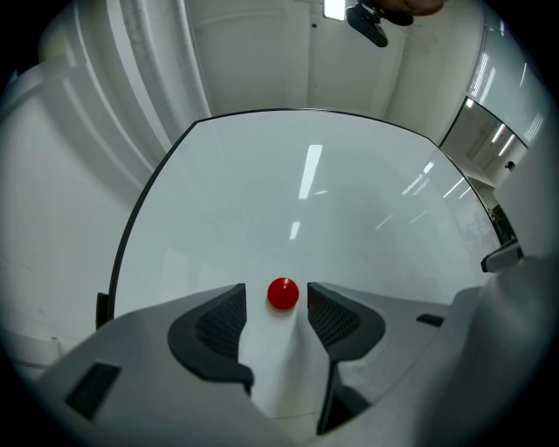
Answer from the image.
Q1. How far from the camera would you say the point at (319,221) is? Answer in cm. Reply in plain English.
A1. Maybe 16.7 cm.

Q2. How far from the camera would you say the point at (178,116) is? Answer in cm. Reply in plain English.
A2. Maybe 53.7 cm.

Q3. How far from the camera would you say the point at (340,117) is? Answer in cm. Reply in plain English.
A3. Maybe 37.1 cm.

